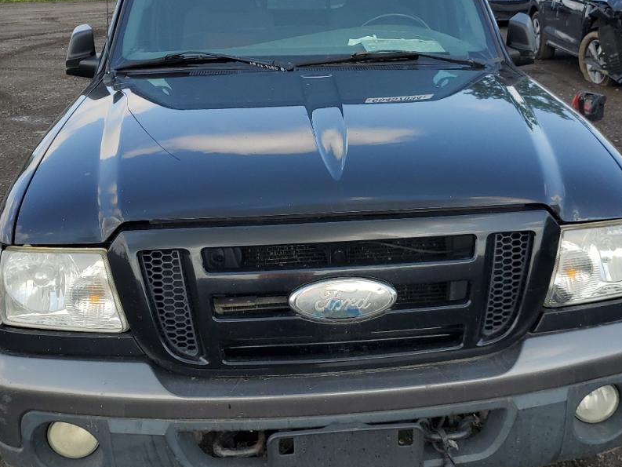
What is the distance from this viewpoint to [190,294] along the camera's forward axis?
194 centimetres

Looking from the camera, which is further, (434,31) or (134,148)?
(434,31)

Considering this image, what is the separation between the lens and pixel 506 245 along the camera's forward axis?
1.97 meters

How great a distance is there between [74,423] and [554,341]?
1210mm

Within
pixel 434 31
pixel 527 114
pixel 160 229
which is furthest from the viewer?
pixel 434 31

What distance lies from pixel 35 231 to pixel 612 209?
4.87ft

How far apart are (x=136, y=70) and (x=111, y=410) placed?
61.1 inches

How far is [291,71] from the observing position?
9.51 ft

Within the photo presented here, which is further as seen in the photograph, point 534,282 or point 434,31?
point 434,31

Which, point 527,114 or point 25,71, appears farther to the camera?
point 25,71

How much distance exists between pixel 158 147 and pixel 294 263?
0.58m

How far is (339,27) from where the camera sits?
319 centimetres

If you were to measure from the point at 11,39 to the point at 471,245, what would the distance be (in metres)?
18.0

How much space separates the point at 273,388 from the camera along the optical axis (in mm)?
1941

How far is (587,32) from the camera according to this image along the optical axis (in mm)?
10002

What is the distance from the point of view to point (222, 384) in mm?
1963

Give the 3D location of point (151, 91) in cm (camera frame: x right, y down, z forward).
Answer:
(-56, -50, 277)

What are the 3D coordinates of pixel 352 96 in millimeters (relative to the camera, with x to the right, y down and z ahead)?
(136, -446, 2567)

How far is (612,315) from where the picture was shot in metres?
2.07

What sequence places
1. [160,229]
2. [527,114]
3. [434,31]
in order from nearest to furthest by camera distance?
[160,229], [527,114], [434,31]

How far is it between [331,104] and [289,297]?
0.79 m

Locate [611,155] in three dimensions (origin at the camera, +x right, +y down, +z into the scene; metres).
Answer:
(0.87, -0.22, 2.26)

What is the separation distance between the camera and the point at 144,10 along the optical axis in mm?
3291
